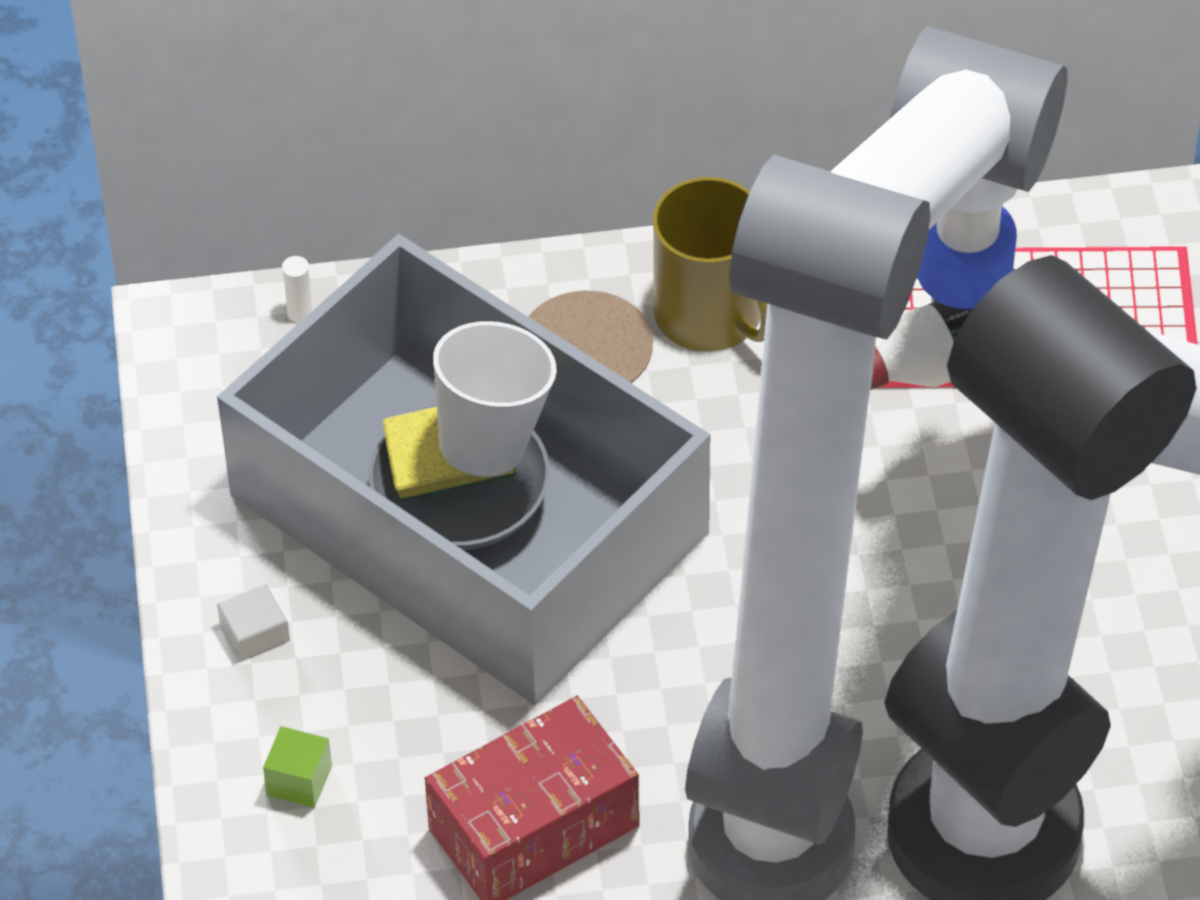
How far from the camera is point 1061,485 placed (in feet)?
8.548

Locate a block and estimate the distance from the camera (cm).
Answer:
(297,766), 296.6 cm

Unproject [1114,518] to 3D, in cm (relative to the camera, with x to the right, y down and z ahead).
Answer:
(38.3, 5.1, 313.4)

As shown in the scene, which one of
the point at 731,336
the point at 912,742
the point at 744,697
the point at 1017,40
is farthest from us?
the point at 1017,40

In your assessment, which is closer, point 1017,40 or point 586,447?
point 586,447

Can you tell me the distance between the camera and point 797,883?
290.5cm

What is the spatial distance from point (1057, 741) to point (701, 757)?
0.241 m

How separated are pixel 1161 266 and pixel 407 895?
0.793m

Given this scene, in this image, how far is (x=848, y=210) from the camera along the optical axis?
2503 millimetres

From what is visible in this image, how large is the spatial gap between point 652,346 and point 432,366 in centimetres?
16.9

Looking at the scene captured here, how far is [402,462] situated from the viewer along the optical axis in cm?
310.3

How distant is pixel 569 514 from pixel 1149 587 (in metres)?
0.432

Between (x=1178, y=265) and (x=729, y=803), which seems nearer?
(x=729, y=803)

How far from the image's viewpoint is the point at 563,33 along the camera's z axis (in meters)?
3.493

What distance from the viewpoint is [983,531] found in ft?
8.793

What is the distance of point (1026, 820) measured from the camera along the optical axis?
2846 millimetres

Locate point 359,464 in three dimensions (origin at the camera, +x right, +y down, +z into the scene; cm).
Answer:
(-18.1, 1.1, 317.0)

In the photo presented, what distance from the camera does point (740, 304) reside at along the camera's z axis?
3.202m
